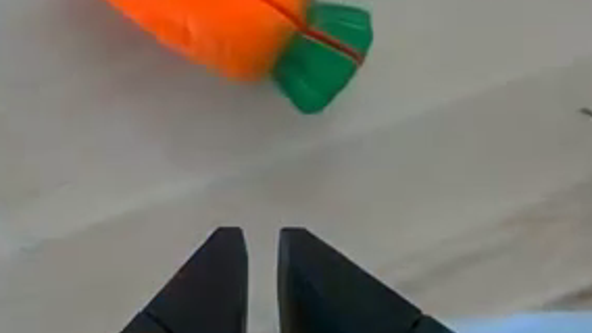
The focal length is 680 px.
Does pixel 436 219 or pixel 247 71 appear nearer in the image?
pixel 247 71

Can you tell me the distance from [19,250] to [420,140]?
13.3 cm

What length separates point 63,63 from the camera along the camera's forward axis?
0.621ft

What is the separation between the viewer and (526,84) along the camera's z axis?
9.10 inches

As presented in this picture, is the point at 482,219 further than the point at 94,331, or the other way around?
the point at 482,219

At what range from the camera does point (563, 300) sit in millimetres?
265

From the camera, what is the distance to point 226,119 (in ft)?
0.681

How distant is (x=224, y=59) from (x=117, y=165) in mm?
52

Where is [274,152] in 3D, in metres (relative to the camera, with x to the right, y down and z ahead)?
(-0.008, -0.004, 0.215)

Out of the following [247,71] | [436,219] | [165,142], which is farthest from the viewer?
[436,219]

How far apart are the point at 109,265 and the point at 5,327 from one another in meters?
0.040

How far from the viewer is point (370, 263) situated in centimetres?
23.8

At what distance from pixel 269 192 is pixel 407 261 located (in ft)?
0.187

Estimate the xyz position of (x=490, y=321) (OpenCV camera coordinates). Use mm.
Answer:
(70, 56, 258)

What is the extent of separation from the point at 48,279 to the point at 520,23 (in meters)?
0.171

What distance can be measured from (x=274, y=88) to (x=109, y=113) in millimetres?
51

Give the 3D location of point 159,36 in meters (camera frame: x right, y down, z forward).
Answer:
(-0.037, -0.035, 0.178)

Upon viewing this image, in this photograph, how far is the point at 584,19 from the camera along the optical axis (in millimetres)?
229

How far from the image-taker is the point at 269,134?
0.213 meters

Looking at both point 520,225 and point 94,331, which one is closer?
point 94,331

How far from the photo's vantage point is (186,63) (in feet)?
0.652

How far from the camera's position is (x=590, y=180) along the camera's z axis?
0.820ft

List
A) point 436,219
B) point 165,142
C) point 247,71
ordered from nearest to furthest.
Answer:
point 247,71 → point 165,142 → point 436,219
